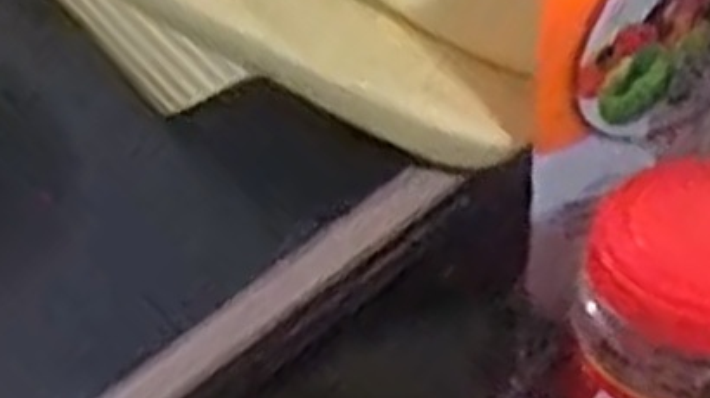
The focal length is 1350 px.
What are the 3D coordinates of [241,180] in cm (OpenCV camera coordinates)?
(-5.5, -0.9, 65.8)

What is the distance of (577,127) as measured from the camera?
567 mm

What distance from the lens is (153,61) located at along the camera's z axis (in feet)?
1.871

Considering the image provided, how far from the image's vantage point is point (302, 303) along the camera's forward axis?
53.2 centimetres

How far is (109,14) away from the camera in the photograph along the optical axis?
564mm

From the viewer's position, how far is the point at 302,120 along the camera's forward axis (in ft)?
2.153

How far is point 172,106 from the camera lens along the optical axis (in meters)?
0.578

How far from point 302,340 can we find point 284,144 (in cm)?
14.9

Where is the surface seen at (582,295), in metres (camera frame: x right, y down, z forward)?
(0.089, 0.038, 0.537)

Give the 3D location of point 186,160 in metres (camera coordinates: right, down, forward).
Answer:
(-0.081, -0.019, 0.643)

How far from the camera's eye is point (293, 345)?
534mm

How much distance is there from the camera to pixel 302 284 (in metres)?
0.532

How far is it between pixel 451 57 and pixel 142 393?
23.1 cm

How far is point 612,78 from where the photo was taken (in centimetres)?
56.2

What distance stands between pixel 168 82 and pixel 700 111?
231mm
